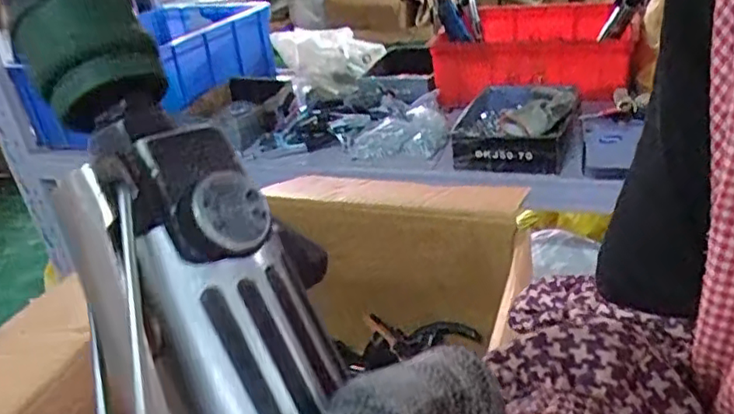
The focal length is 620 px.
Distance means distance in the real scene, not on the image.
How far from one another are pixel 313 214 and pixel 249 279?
0.608 meters

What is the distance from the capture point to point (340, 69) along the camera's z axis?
1656mm

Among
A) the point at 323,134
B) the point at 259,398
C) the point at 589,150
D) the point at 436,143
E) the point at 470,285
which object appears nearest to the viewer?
the point at 259,398

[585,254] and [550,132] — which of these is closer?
[550,132]

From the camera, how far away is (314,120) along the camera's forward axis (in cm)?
137.0

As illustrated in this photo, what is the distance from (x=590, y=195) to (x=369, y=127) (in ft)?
1.553

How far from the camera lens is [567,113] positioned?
43.75 inches

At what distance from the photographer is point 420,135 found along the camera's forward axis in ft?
3.972

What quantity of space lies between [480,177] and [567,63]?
0.423 meters

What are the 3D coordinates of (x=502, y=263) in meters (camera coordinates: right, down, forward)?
(0.153, 0.064, 0.703)

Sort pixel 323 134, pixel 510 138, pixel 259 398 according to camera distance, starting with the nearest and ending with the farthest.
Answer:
pixel 259 398 < pixel 510 138 < pixel 323 134

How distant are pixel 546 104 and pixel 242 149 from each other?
2.021ft

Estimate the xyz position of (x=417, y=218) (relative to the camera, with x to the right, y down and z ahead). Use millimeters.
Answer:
(57, 13, 708)

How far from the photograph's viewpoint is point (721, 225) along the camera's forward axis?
0.228m

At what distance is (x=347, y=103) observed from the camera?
4.840 ft

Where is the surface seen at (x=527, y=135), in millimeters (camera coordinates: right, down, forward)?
(277, -124, 1075)

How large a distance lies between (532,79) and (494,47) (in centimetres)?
20.7

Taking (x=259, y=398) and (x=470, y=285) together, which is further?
(x=470, y=285)

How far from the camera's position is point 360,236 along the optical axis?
28.74 inches

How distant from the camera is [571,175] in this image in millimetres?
1028

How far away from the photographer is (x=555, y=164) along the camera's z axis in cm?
103.3

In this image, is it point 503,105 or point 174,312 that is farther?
point 503,105

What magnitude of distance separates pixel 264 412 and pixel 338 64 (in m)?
1.598
